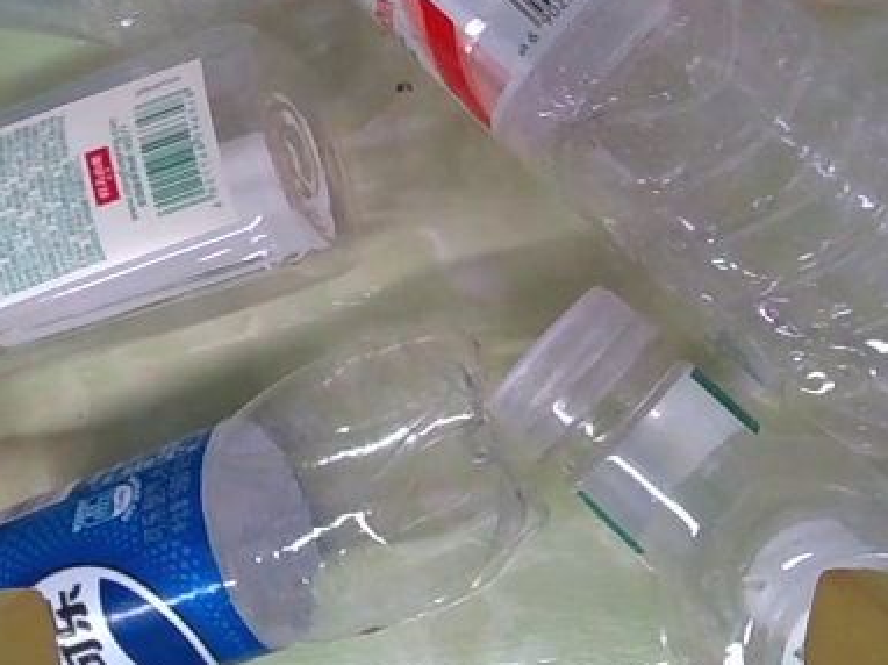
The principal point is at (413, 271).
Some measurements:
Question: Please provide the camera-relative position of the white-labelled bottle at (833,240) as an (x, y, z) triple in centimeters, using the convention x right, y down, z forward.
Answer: (7.8, -0.6, 16.7)

